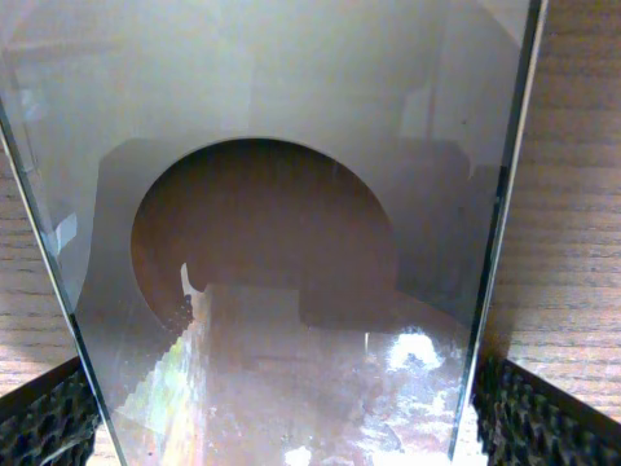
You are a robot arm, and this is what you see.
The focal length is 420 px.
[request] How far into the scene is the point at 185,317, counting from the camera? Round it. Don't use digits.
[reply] Eight centimetres.
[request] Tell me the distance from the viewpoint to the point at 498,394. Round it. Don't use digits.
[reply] Nine centimetres.
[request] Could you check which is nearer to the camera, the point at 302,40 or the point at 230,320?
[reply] The point at 302,40.
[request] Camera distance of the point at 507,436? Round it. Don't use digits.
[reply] Nine centimetres.
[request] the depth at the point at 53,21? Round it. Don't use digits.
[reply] Six centimetres.
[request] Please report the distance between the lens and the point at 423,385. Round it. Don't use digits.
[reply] Nine centimetres.
